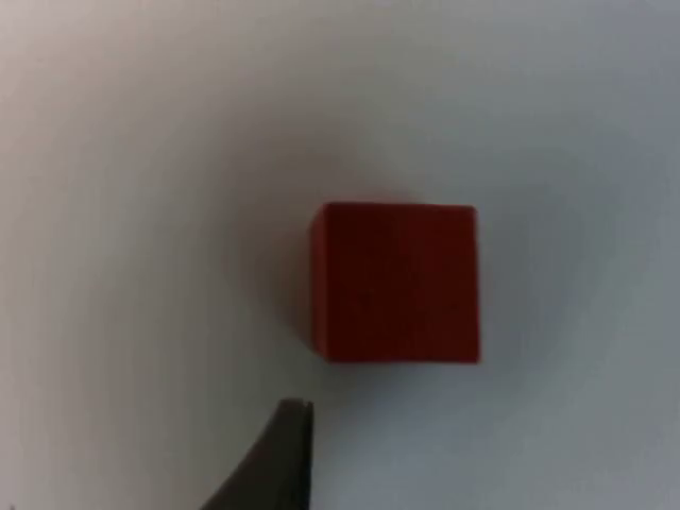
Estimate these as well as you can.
<question>Of the spot at <578, 72> and the spot at <242, 482>, which lies nearer to the camera?
Options: the spot at <242, 482> | the spot at <578, 72></question>
<answer>the spot at <242, 482></answer>
<question>Say the depth of the spot at <101, 294>.
Options: 23.8 centimeters | 14.4 centimeters</question>
<answer>23.8 centimeters</answer>
<question>Estimate the real-world distance between the spot at <578, 72> and the spot at <391, 190>.
Options: 14.4 centimeters | 21.3 centimeters | 9.7 centimeters | 6.5 centimeters</question>
<answer>9.7 centimeters</answer>
<question>Work out how far the spot at <391, 190> is from the camera's viewpoint.
Options: 25.8 centimeters | 12.1 centimeters | 5.6 centimeters | 2.6 centimeters</question>
<answer>25.8 centimeters</answer>
<question>Tell me the distance from the viewpoint to the spot at <157, 378>.
Options: 23.8 centimeters | 45.4 centimeters</question>
<answer>23.8 centimeters</answer>
<question>Looking at this photo, what's the depth of the spot at <206, 419>?
Options: 12.4 centimeters | 6.4 centimeters | 23.9 centimeters</question>
<answer>23.9 centimeters</answer>
<question>What's the distance to the spot at <39, 204> from the camera position?
Options: 14.0 centimeters | 67.5 centimeters | 23.6 centimeters | 39.9 centimeters</question>
<answer>23.6 centimeters</answer>
